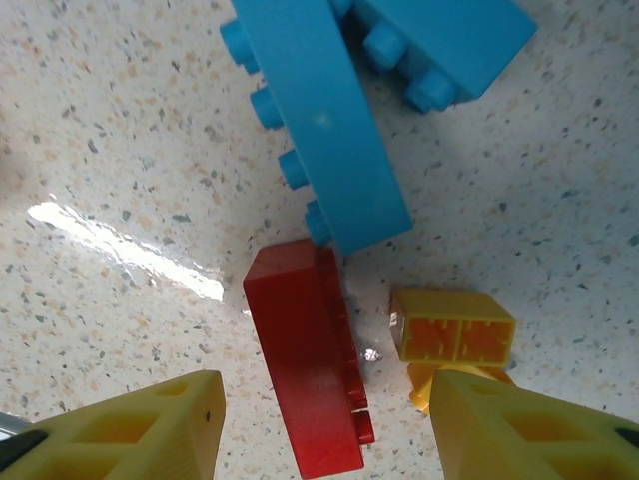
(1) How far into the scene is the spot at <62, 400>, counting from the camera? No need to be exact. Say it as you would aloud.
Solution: one hundred forty-three millimetres
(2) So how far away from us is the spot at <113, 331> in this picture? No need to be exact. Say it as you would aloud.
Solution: one hundred thirty-six millimetres
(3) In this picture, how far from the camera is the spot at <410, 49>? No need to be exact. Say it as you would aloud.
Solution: eighty-eight millimetres
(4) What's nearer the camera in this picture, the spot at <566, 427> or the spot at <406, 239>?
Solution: the spot at <566, 427>
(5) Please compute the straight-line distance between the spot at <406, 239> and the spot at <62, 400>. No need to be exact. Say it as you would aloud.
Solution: one hundred thirty-eight millimetres
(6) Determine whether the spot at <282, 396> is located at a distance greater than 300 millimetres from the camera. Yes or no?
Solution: no
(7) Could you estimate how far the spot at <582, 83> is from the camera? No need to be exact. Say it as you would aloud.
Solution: one hundred fifteen millimetres
